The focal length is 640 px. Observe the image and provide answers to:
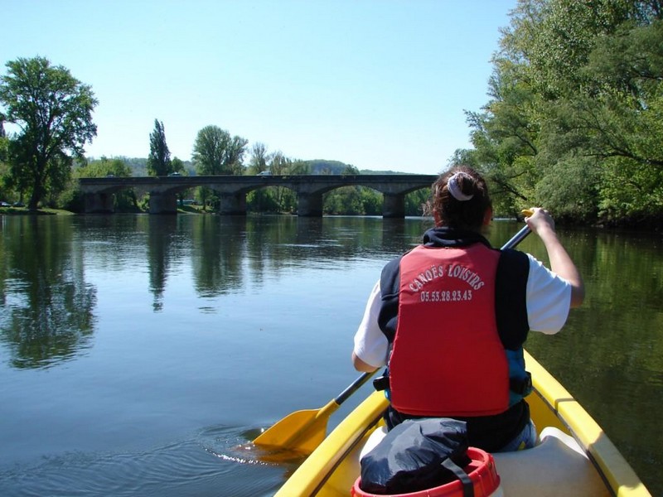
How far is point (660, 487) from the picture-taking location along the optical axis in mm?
3777

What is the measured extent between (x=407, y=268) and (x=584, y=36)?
84.8ft

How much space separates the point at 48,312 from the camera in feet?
30.0

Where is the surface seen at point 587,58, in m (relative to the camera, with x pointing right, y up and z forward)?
(9.99, 7.43, 24.95)

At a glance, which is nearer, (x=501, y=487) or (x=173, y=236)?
(x=501, y=487)

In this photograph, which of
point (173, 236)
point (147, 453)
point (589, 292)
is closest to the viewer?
point (147, 453)

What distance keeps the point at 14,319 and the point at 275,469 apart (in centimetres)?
589

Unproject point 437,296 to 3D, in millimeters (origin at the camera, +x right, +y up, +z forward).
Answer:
(389, -175, 2350)

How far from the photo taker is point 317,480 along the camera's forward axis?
2.54m

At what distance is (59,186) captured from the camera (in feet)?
191

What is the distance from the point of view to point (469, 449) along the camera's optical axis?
84.0 inches

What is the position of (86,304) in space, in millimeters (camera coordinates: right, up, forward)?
(-3801, -868, 9914)

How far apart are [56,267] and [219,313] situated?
7037mm

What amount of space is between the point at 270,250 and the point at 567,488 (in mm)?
17832

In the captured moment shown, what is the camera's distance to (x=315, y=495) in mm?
2508

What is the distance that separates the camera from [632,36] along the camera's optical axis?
20953 mm

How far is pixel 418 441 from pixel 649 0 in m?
26.5

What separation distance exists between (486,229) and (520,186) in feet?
112

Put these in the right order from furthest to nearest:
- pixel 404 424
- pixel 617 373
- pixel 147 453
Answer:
pixel 617 373 → pixel 147 453 → pixel 404 424

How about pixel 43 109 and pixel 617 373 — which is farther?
pixel 43 109

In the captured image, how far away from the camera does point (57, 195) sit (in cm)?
6562

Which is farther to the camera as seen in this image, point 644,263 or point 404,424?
point 644,263

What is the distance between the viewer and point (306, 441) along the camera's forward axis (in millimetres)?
4562
